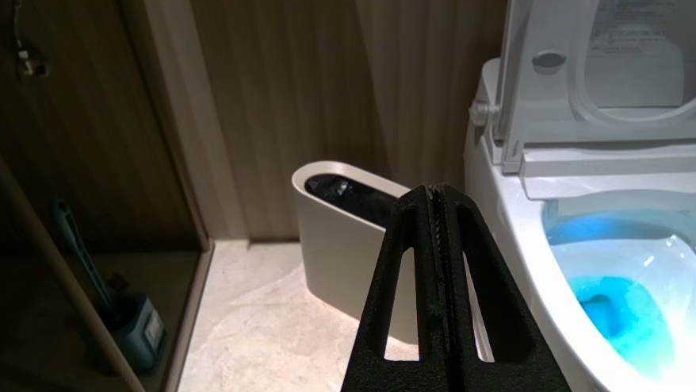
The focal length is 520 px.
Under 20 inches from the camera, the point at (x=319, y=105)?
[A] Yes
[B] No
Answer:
[B]
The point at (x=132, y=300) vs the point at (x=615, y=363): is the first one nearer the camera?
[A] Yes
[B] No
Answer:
[B]
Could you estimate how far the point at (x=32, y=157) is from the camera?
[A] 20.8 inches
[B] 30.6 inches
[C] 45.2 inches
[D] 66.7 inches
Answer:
[C]
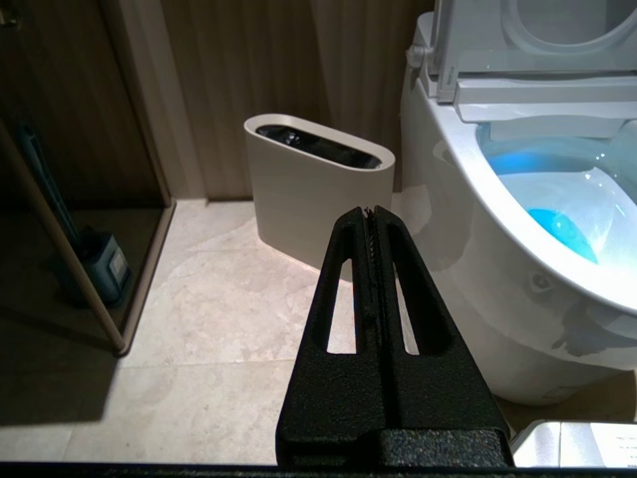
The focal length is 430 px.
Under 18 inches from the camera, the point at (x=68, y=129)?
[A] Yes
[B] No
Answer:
[B]
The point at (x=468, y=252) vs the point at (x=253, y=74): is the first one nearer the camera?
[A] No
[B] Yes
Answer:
[B]
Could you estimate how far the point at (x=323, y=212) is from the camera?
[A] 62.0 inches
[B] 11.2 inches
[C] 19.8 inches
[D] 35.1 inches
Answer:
[D]
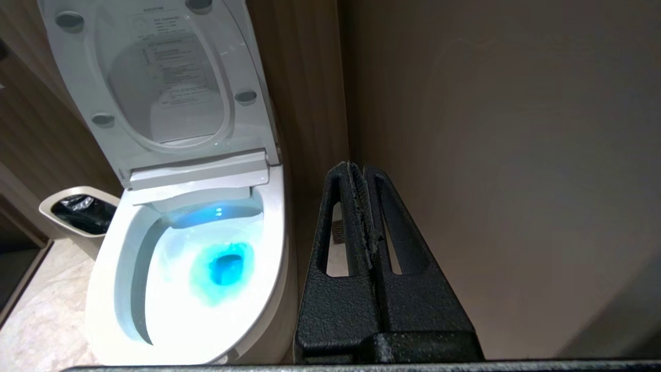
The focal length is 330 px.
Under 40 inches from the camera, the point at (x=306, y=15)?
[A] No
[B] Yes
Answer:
[B]
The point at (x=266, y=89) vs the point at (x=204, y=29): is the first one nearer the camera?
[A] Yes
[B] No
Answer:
[B]
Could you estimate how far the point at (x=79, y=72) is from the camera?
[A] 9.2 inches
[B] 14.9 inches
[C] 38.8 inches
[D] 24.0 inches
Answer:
[D]
